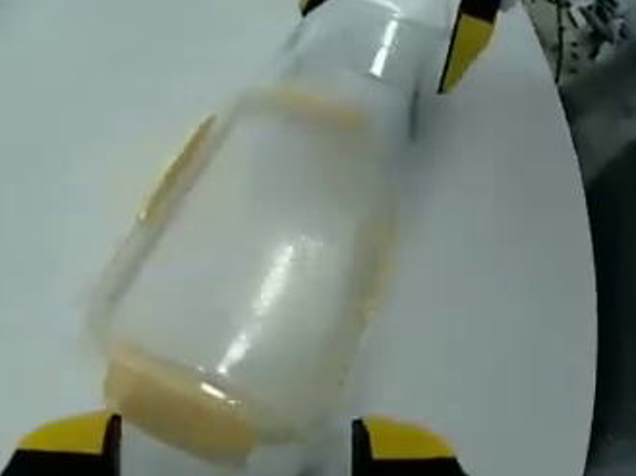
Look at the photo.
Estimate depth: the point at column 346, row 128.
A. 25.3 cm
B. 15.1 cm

A

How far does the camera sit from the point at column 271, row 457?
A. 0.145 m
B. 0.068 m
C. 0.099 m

A

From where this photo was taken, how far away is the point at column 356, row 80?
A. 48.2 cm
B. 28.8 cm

B

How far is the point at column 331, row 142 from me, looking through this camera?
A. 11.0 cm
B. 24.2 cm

B

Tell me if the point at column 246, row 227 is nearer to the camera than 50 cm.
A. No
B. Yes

B

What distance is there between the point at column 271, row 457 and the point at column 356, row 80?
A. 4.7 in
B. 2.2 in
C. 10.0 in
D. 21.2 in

C

